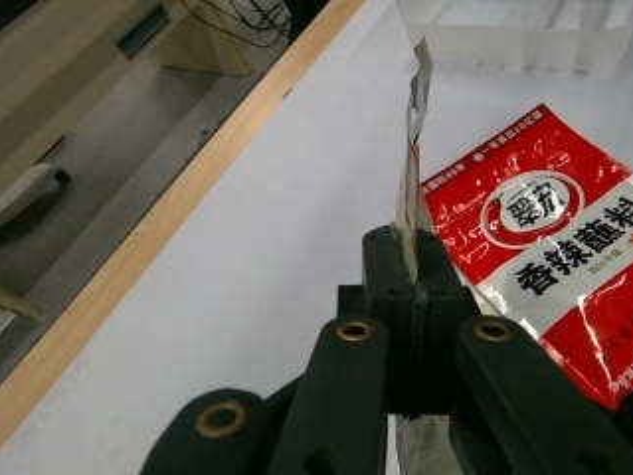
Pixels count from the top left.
closer to camera: the point at (121, 97) or the point at (117, 305)?
The point at (117, 305)
I need the actual distance from the point at (234, 208) to the point at (121, 97), not the on-screen one.
185.6 cm
How much larger is the depth of the point at (6, 339) than that of the point at (614, 240)?
105.8 cm
the depth at the point at (234, 208)?
46.0 cm
Estimate the true distance between the point at (117, 305) and the point at (614, 240).
44.1 cm
Okay, the point at (295, 161) versus the point at (467, 430): which one's closer to the camera?
The point at (467, 430)
How far would I have to move to get from the point at (295, 161) to the point at (6, 339) in a straight line?
130.5 cm
